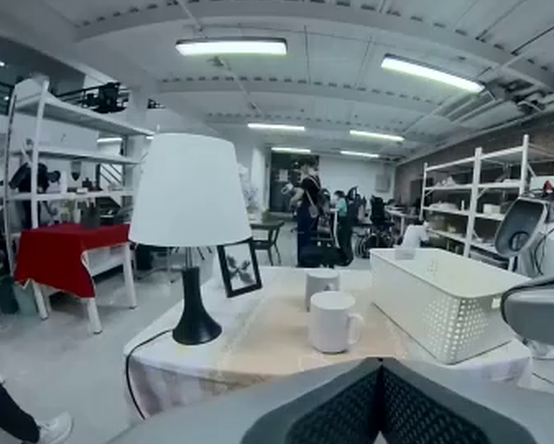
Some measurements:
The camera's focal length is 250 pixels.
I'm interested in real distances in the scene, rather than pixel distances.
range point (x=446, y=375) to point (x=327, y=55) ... 3.5 m
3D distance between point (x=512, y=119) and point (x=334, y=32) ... 2.9 m
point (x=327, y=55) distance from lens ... 2.8 m
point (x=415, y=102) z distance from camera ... 3.5 m
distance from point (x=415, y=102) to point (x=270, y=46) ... 2.6 m
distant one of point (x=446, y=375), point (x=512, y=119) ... Point (x=512, y=119)
